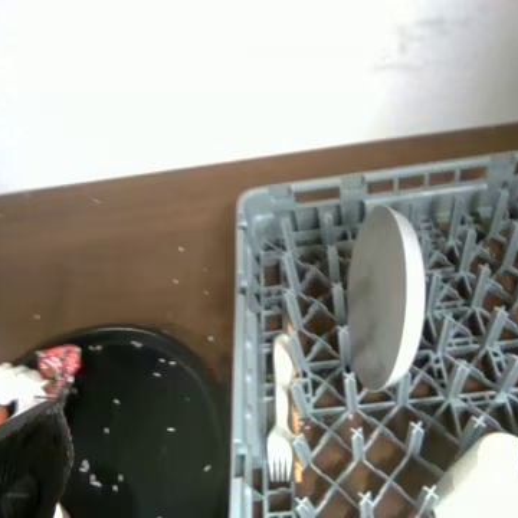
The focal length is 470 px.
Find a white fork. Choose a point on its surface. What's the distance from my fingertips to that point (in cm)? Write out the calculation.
Where the fingertips would meet: at (288, 429), depth: about 9.5 cm
White fork: at (279, 438), depth: about 48.7 cm
Forward = object depth - fingertip depth = 48.7 - 9.5 = 39.2 cm
Right of the fingertips: about -1.0 cm
Down from the fingertips: about 15.3 cm
Distance = sqrt(forward^2 + right^2 + down^2) = sqrt(39.2^2 + (-1.0)^2 + 15.3^2) = 42.1 cm
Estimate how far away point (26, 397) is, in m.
0.557
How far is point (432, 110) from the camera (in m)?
0.756
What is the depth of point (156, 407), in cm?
55.0
